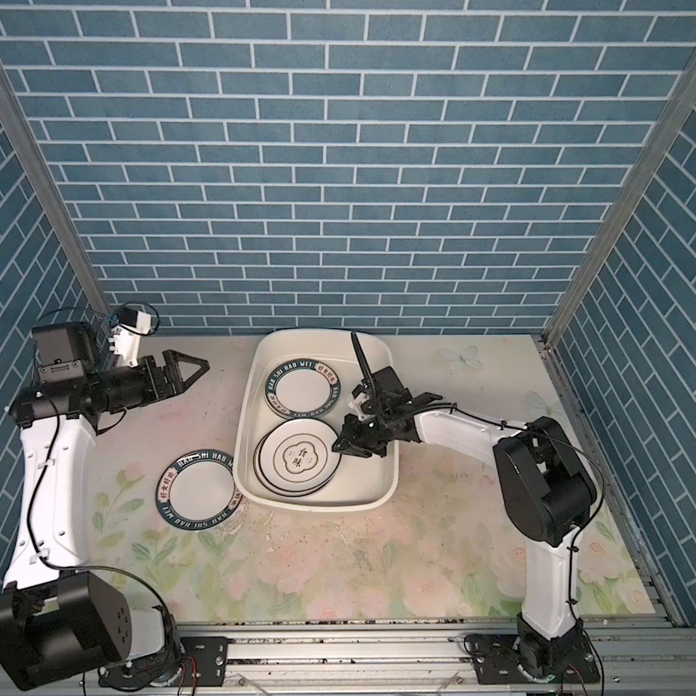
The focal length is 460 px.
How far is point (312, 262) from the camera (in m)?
1.091
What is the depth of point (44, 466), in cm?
46.1
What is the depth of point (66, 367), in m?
0.569
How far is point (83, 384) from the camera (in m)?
0.538
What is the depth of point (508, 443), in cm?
55.5
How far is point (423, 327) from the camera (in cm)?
126.0
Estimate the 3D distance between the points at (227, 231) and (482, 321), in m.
0.713
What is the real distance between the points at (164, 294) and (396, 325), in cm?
62.1
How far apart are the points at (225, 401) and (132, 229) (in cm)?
44.2
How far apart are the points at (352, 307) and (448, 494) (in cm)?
52.6
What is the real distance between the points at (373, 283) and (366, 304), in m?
0.072
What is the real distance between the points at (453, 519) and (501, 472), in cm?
40.3
